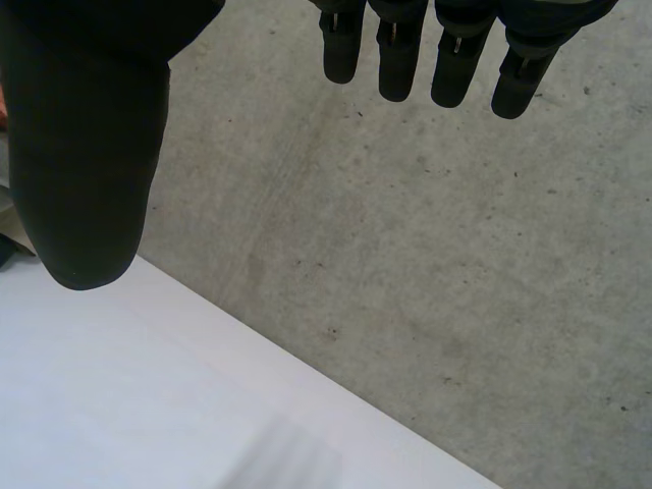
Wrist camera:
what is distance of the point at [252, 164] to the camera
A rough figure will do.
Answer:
73 cm
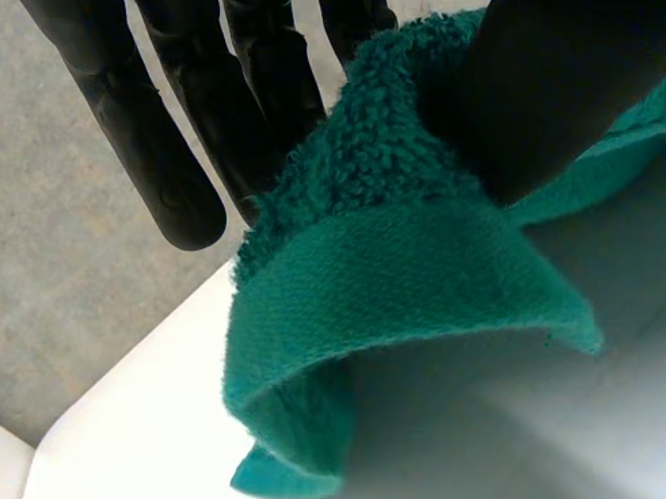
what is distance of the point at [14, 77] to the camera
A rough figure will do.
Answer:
59 cm
